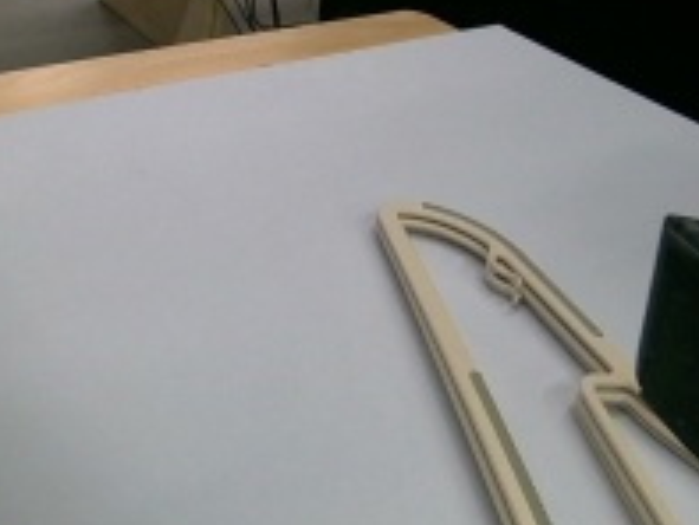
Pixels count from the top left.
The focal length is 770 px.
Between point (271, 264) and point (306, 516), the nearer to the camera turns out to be point (306, 516).
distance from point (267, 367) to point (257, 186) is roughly 14.6 centimetres
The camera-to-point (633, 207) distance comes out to 53.1 centimetres.
